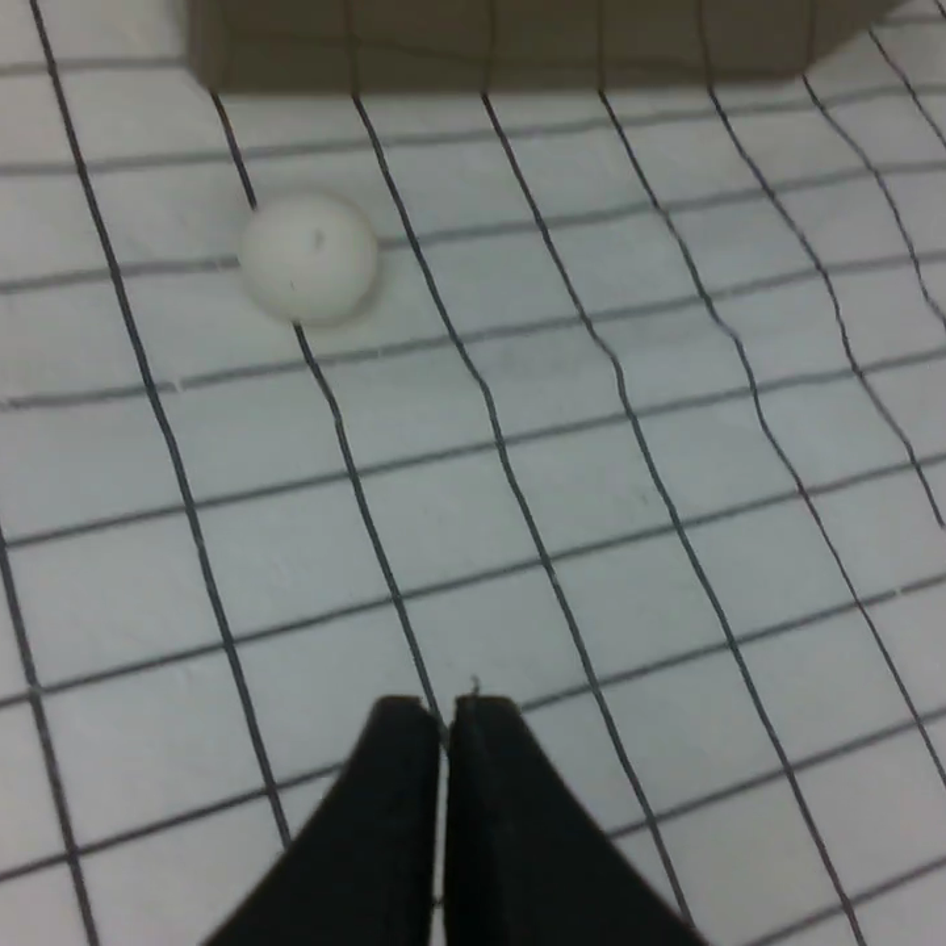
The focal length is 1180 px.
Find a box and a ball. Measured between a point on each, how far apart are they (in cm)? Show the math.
Box: at (267, 44), depth ≈ 36.1 cm
Ball: at (308, 238), depth ≈ 33.1 cm
Gap in the image plane ≈ 6.7 cm
Depth gap = 36.1 - 33.1 = 3.0 cm
Total distance = sqrt(gap in the image plane^2 + depth gap^2) = sqrt(6.7^2 + 3.0^2) = 7.3 cm
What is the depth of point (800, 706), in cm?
35.7
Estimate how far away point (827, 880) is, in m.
0.335
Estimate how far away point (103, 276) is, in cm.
34.8
